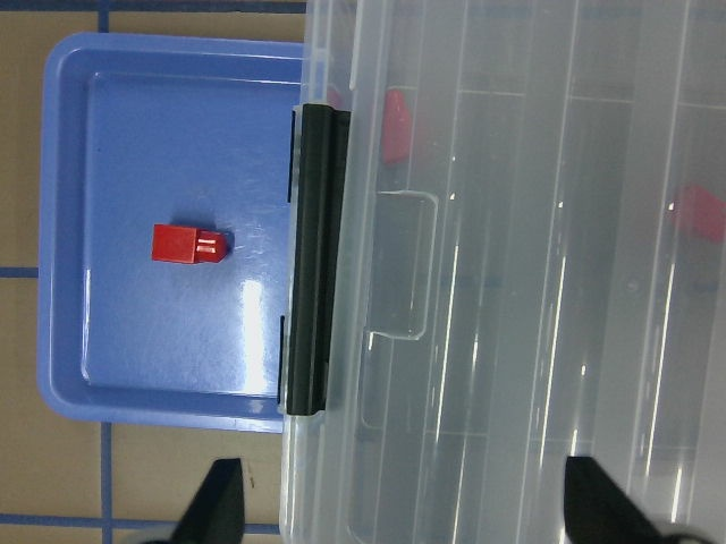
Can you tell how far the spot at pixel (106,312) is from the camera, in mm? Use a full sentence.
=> From the viewpoint of this photo, the spot at pixel (106,312) is 477 mm away.
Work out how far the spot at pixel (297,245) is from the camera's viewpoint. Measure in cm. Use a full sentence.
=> The depth of the spot at pixel (297,245) is 30.0 cm.
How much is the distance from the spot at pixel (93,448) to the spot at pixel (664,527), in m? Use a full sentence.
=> The spot at pixel (93,448) and the spot at pixel (664,527) are 0.469 m apart.
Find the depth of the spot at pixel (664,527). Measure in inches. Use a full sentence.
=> The spot at pixel (664,527) appears at a camera distance of 12.5 in.
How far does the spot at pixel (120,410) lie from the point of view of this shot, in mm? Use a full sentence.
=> The distance between the lens and the spot at pixel (120,410) is 462 mm.
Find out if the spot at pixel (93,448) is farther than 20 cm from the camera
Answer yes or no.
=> yes
